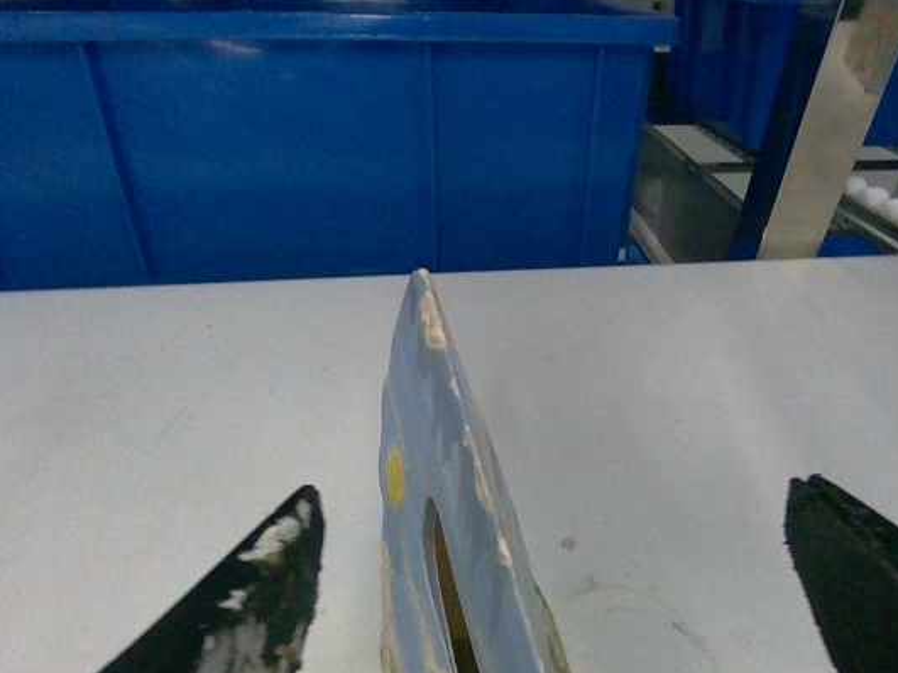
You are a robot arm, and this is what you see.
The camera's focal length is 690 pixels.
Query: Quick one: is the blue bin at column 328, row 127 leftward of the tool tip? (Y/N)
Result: Y.
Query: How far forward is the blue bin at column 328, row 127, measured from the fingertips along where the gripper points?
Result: Around 342 millimeters forward.
